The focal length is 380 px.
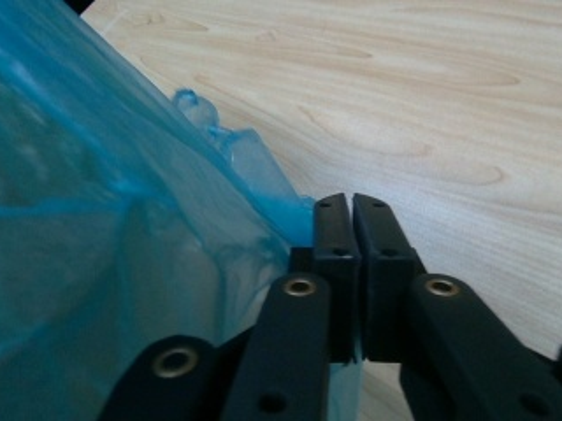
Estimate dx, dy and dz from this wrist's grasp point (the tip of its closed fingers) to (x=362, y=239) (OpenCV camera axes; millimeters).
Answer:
(1, 0, -25)

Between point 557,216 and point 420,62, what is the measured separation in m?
0.132

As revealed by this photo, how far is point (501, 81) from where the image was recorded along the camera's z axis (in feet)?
0.700

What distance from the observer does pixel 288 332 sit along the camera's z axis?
0.198 feet

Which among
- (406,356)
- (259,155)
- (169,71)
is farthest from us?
(169,71)

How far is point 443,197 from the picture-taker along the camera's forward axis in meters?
0.195

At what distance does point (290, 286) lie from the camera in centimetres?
7.4

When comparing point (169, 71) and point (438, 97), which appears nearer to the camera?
point (438, 97)

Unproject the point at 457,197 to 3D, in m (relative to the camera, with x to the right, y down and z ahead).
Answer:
(0.092, -0.007, 0.192)

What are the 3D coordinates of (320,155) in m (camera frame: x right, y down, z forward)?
(0.025, -0.035, 0.240)

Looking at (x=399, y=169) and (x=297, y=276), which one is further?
(x=399, y=169)

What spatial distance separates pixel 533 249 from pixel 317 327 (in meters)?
0.152

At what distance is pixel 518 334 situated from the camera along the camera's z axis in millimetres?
154

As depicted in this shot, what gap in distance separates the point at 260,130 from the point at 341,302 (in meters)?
0.208

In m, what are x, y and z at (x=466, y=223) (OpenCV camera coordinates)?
(0.093, 0.007, 0.184)

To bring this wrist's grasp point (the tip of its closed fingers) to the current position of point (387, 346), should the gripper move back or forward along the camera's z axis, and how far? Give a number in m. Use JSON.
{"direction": "back", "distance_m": 0.033}

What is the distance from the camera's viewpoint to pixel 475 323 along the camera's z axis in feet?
0.193

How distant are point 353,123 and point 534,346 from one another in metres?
0.157

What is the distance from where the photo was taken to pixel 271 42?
31.6 centimetres

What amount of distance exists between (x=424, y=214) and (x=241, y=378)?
0.544 feet

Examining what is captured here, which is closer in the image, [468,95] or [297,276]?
[297,276]

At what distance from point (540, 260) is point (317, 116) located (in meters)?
0.157

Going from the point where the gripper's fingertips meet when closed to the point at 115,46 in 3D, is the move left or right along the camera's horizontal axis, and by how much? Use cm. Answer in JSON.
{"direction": "left", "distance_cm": 19.3}

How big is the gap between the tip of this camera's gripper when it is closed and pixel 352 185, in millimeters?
114

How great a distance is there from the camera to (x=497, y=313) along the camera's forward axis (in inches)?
6.33

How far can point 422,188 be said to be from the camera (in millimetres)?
203

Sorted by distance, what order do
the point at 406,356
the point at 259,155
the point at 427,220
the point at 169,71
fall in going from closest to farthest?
the point at 406,356
the point at 427,220
the point at 259,155
the point at 169,71
